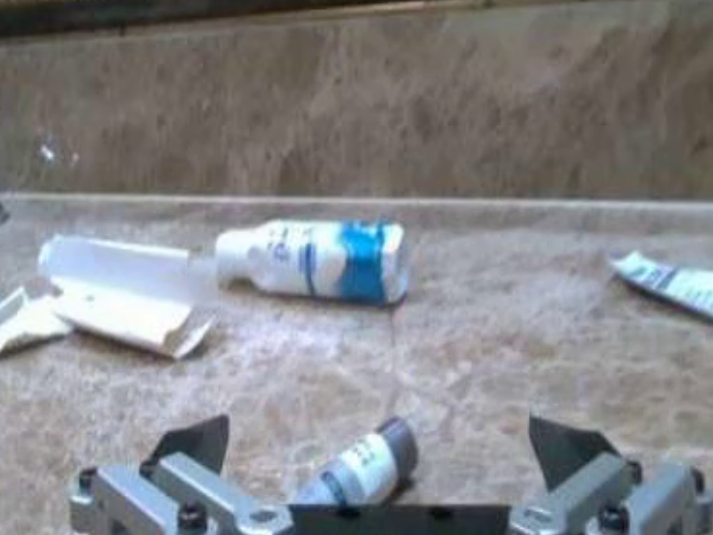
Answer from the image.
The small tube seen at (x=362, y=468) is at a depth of 11.0 in.
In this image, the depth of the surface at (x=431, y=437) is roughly 13.0 in.
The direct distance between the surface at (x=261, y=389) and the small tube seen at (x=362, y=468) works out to 4.4 in.
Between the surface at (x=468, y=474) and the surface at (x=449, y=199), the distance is 11.0 in.
